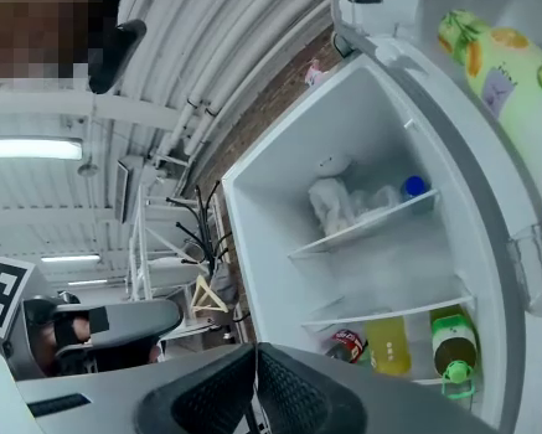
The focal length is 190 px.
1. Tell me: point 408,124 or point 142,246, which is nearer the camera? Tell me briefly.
The closer one is point 408,124.
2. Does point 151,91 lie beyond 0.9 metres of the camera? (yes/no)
Yes.
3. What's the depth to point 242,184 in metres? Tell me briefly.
Maybe 0.544 metres.
